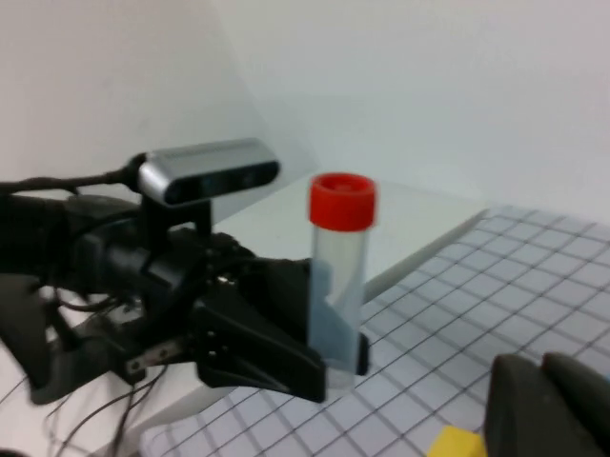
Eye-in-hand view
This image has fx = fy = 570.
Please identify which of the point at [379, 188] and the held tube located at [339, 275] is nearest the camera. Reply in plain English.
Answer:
From the camera's viewpoint, the closer of the point at [379, 188] and the held tube located at [339, 275] is the held tube located at [339, 275].
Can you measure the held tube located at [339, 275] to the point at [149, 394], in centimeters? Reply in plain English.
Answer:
The held tube located at [339, 275] and the point at [149, 394] sit about 58.9 cm from each other.
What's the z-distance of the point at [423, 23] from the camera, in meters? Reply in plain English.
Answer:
From the lens, the point at [423, 23] is about 0.796 m away.
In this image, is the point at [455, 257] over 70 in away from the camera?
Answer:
no
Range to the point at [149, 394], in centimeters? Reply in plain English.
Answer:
The point at [149, 394] sits 75.3 cm from the camera.
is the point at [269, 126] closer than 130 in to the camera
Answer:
yes
